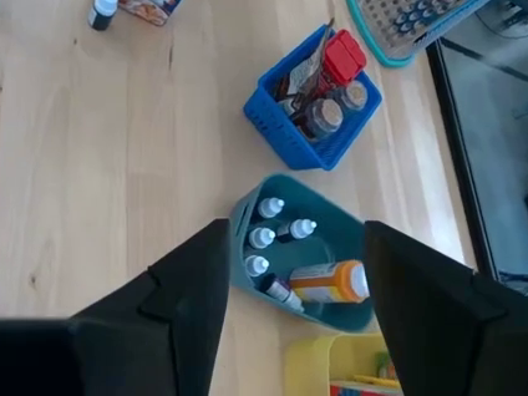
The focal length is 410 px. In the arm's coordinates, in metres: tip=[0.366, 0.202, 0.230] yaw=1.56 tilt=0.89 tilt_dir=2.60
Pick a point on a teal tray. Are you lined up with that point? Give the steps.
Teal tray: pixel (333, 245)
Spot straight below the gripper: (101, 297)
Error right in the image ≈ 0.228 m
Error up in the image ≈ 0.063 m
Image right, in the arm's axes = (cos(yaw), sin(yaw)) = (cos(1.56), sin(1.56)) = (0.011, 1.000)
Image up, in the arm's axes = (-sin(yaw), cos(yaw)) = (-1.000, 0.011)
Move = error right · image right + error up · image up = 0.228 · (0.011, 1.000) + 0.063 · (-1.000, 0.011) = (-0.060, 0.229) m
New position = tip + move = (0.366, 0.202) + (-0.060, 0.229) = (0.306, 0.431) m
Distance to move = √((-0.060)² + 0.229²) = 0.237 m
Lined up (within 0.02 m)? 0.237 ≥ 0.02, so no
